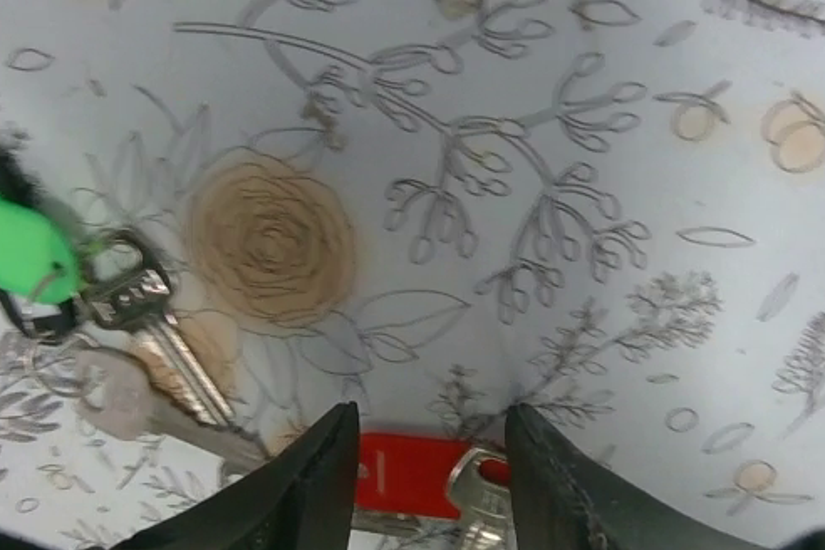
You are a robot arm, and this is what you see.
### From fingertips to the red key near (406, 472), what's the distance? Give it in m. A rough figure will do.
0.02 m

